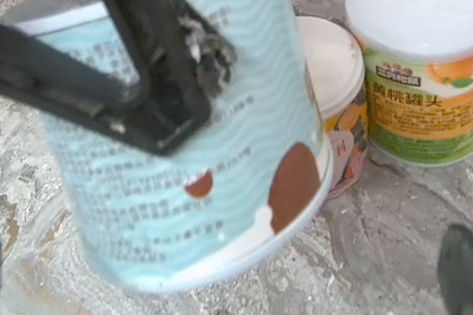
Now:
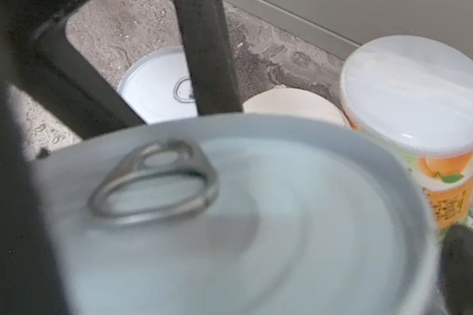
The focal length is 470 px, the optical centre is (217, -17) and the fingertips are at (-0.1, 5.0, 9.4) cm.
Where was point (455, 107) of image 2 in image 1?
[460, 12]
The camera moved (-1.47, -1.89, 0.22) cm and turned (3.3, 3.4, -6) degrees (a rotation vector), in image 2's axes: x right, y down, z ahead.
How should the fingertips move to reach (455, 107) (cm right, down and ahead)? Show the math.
In image 1: (460, 12)
Lens distortion: small, but non-square pixels can throw off triangulation
Depth ≈ 22.6 cm
Right of the camera ≈ 11.5 cm
Down from the camera ≈ 5.6 cm
Offset = (right, down, depth) - fingertips = (11.5, 5.6, 22.6) - (-0.1, 5.0, 9.4) = (11.6, 0.6, 13.2) cm
If I closed now, would that point be between the fingertips? no
